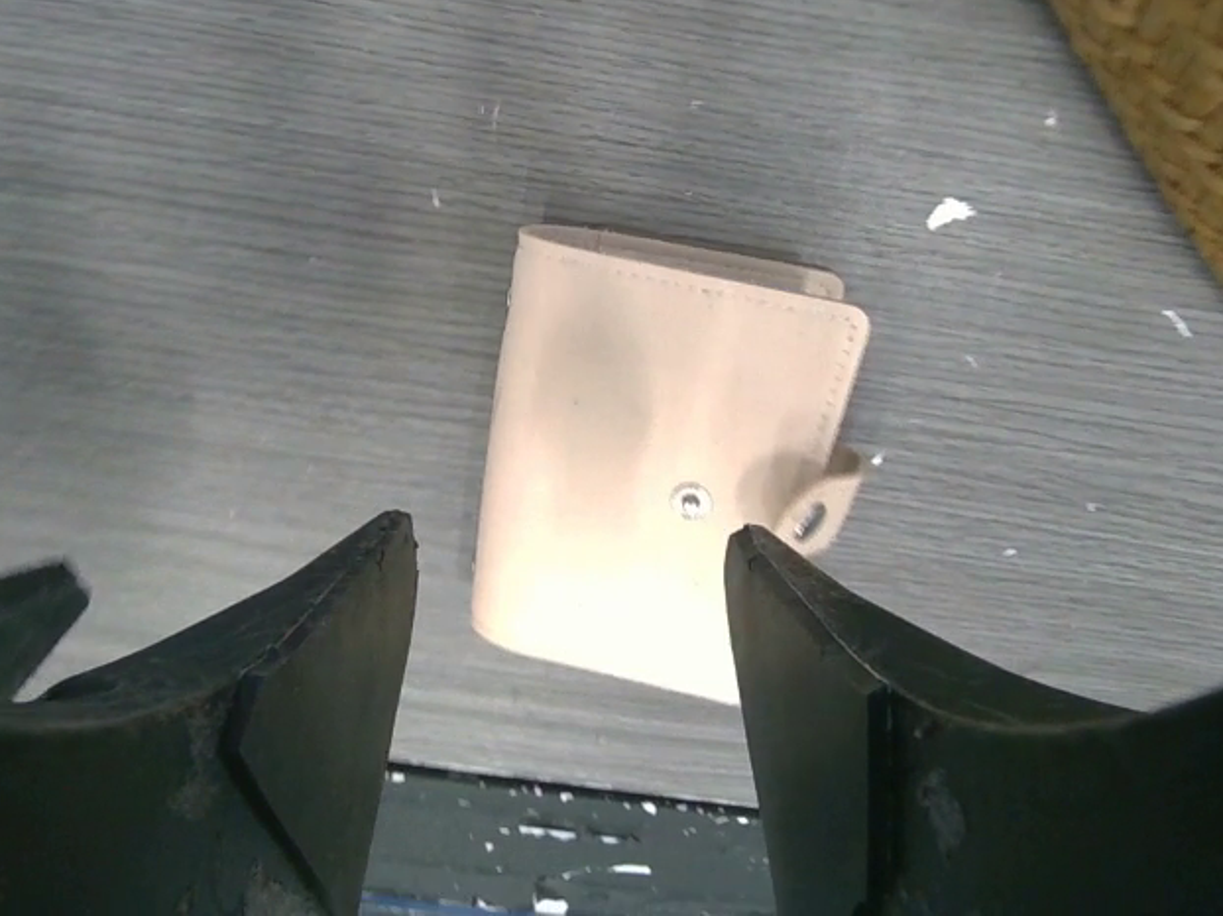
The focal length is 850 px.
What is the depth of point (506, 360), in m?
0.20
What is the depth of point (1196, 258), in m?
0.20
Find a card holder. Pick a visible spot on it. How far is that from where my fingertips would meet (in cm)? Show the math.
Where the fingertips would meet: at (569, 543), depth ≈ 14.9 cm
Card holder: at (683, 350), depth ≈ 18.7 cm
Forward = object depth − fingertip depth = 18.7 − 14.9 = 3.8 cm
Right of the fingertips ≈ 2.4 cm
Down from the fingertips ≈ -3.8 cm
Straight-line distance = √(forward² + right² + down²) = √(3.8² + 2.4² + (-3.8)²) = 5.9 cm
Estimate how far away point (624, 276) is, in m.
0.18
